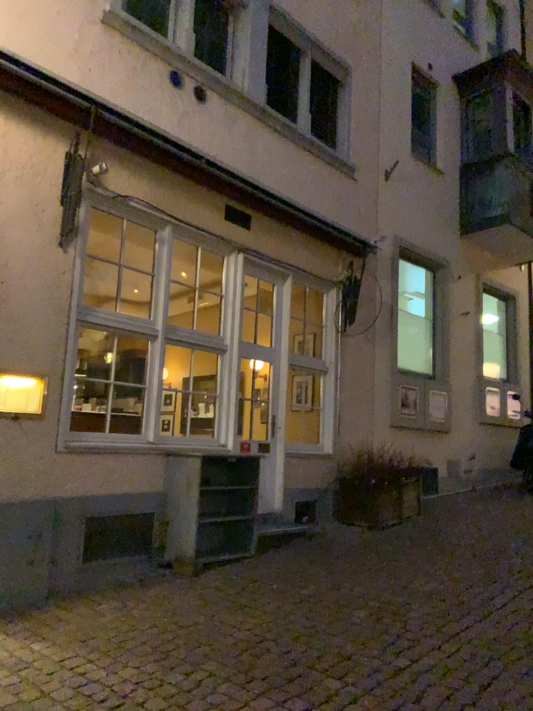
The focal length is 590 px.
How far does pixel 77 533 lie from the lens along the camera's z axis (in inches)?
168

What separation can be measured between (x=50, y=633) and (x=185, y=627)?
2.56 feet

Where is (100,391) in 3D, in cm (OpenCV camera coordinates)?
(-131, 35, 469)

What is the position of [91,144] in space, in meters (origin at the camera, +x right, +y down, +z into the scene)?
(-1.36, -1.59, 4.64)

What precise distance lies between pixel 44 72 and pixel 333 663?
4374 mm

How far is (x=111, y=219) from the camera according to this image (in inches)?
194

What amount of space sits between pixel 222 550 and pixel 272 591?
738mm

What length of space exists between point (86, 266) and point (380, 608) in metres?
3.32

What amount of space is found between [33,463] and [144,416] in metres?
1.00

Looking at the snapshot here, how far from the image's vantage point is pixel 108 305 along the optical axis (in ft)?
16.1

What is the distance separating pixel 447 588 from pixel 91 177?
4053 millimetres

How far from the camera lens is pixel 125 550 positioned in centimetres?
464

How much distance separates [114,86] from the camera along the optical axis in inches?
187

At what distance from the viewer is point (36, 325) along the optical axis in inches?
167

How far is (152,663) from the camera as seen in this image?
10.0 ft

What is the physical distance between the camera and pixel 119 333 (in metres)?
4.80

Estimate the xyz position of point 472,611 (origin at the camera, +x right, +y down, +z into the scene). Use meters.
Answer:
(1.30, 1.66, 3.72)

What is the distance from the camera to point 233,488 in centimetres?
489
